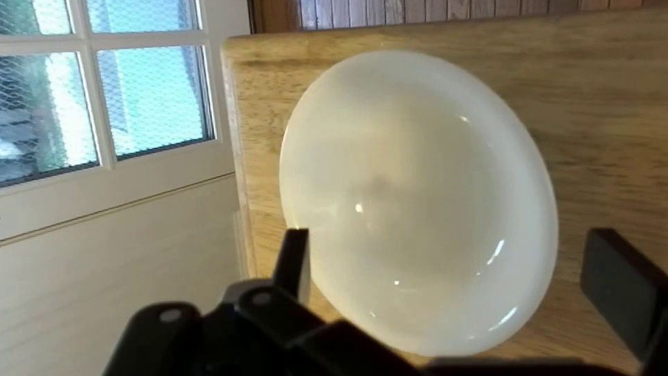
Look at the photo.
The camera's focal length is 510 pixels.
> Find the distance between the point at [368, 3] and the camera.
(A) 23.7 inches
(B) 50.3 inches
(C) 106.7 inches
B
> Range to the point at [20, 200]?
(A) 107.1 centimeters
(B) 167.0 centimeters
A
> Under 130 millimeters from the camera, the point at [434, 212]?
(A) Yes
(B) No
B
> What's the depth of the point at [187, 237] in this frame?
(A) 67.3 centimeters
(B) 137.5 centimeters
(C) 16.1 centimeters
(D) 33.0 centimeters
B
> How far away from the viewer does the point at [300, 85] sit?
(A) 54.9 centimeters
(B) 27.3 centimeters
B
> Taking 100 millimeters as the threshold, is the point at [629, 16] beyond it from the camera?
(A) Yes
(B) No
A
